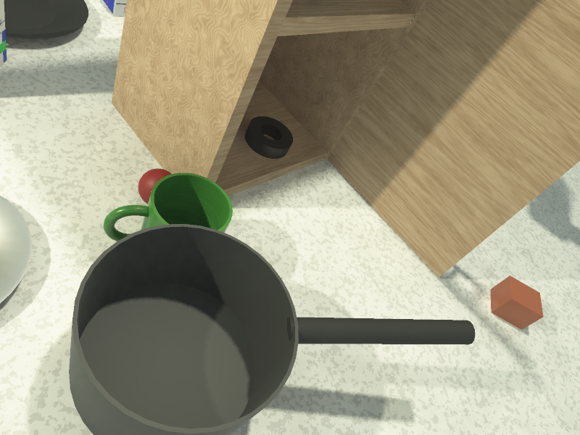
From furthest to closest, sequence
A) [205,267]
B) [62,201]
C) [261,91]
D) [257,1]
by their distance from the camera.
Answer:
[261,91], [62,201], [205,267], [257,1]

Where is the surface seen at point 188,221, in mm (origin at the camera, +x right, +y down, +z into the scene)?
(-115, 4, 503)

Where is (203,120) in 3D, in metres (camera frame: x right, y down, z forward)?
(-0.089, -0.100, 0.461)

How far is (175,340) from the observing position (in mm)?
415

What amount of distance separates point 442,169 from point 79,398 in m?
0.466

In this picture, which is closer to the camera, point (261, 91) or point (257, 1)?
point (257, 1)

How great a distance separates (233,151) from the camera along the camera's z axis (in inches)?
23.30

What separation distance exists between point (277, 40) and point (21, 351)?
526 millimetres

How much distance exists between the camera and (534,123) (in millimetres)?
480

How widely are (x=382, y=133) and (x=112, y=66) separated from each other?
1.275 ft

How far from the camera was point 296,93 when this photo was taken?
681mm

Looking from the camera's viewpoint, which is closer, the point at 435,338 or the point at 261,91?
the point at 435,338

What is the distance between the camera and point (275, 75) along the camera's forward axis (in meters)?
0.698

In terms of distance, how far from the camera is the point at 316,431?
1.378 feet

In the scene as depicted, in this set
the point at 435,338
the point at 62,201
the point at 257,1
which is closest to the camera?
the point at 257,1

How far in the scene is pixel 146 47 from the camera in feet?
1.598

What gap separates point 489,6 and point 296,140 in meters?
0.298

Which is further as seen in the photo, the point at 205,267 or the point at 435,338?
the point at 205,267

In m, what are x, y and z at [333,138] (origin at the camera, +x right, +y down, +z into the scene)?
(0.065, -0.116, 0.660)

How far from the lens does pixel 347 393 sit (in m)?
0.458

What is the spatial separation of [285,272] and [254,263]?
12.3 cm

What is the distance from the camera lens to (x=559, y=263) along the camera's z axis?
0.781 meters

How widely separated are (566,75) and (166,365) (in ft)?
1.561
